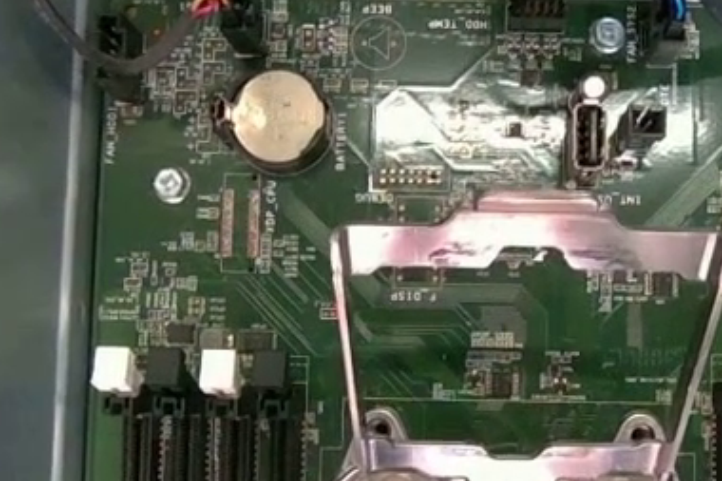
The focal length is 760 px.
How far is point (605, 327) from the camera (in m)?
0.163
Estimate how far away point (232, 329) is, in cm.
16.2
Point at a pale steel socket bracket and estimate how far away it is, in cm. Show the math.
Location: (390, 480)
Edge pixels: (353, 434), (680, 441)
Span in pixels = sqrt((680 - 353)^2 + (441 - 434)^2) = 327 px
Physical span: about 6.9 cm
Depth = focal length * physical span / span in pixels = 760 * 6.9 / 327 = 16.0 cm
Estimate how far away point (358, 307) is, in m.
0.162
